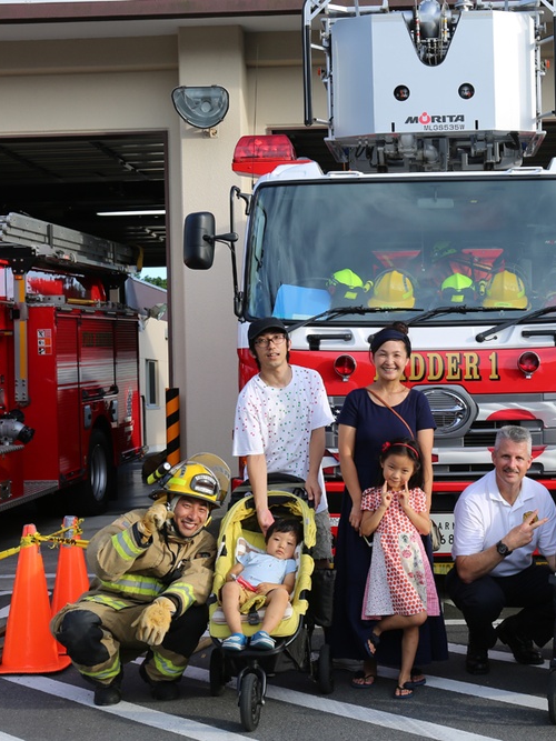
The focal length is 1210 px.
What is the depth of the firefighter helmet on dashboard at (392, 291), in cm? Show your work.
Edges: (368, 299), (415, 299)
Physical size ≈ 29.2 cm
Size in pixels = 415 - 368 = 47 px
Distance from the camera = focal length * physical size / size in pixels = 1210 * 29.2 / 47 = 751.7 cm
